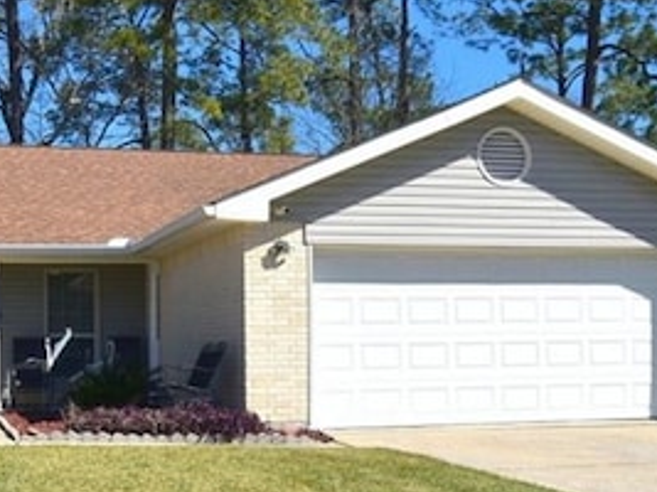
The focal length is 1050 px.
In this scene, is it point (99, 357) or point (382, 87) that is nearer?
point (99, 357)

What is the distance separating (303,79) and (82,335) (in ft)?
41.3

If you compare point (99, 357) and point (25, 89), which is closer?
point (99, 357)

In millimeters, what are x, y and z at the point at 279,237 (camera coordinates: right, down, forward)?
(-585, -94, 12302)

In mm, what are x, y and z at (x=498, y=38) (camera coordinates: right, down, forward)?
(4969, -6149, 32943)

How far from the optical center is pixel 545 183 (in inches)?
531

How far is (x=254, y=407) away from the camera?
477 inches

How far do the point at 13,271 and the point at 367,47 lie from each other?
1759cm

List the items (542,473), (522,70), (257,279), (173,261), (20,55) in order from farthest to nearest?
(522,70) → (20,55) → (173,261) → (257,279) → (542,473)

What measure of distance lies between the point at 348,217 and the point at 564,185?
2843 mm

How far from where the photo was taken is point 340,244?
12634mm

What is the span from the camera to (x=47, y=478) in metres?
7.95

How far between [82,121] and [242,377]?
17778 millimetres

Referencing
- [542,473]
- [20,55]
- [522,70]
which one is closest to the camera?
[542,473]

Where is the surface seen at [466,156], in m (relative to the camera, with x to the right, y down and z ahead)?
(1.64, -1.07, 13.21)

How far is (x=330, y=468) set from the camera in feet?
29.3

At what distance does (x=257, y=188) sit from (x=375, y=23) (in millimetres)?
21472

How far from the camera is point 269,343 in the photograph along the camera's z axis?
1223cm

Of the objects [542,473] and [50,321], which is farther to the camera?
[50,321]

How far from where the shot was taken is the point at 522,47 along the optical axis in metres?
33.1

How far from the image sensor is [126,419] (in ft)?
37.1

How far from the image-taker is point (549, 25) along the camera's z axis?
1280 inches

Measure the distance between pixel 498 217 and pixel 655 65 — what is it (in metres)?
21.6
